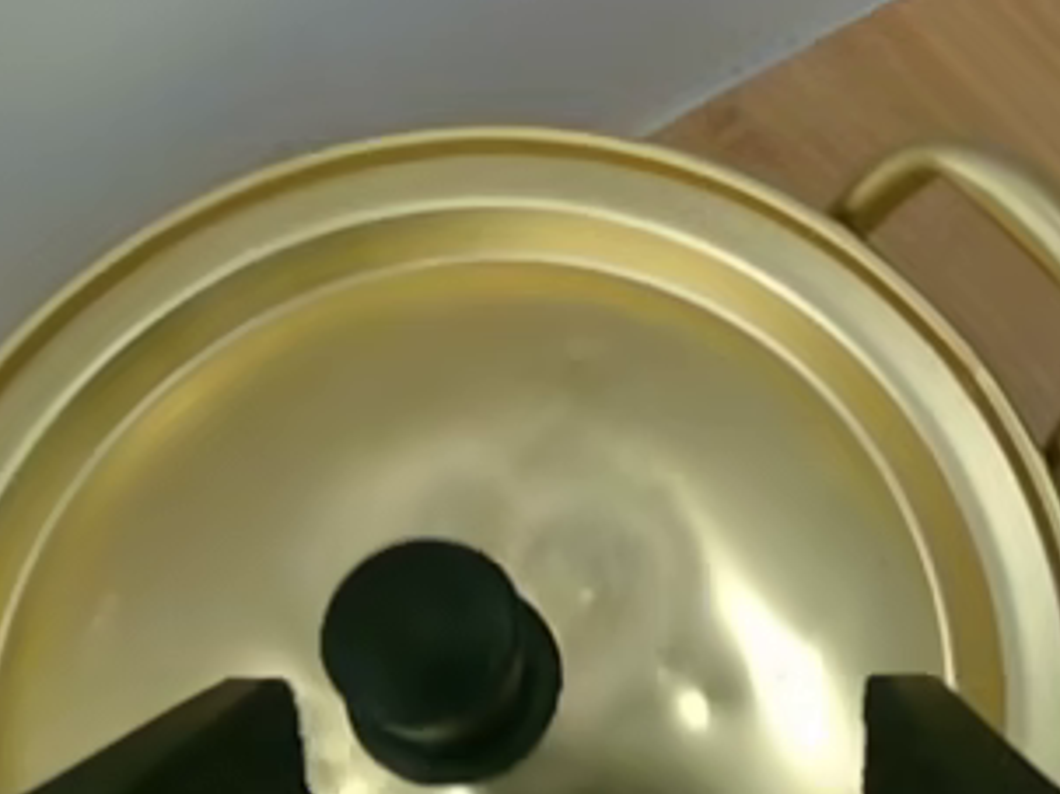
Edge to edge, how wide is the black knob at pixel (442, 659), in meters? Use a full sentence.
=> The physical width of the black knob at pixel (442, 659) comes out to 0.025 m.
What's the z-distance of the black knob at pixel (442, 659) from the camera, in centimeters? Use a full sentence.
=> Along the camera's viewing axis, the black knob at pixel (442, 659) is 15.8 cm out.
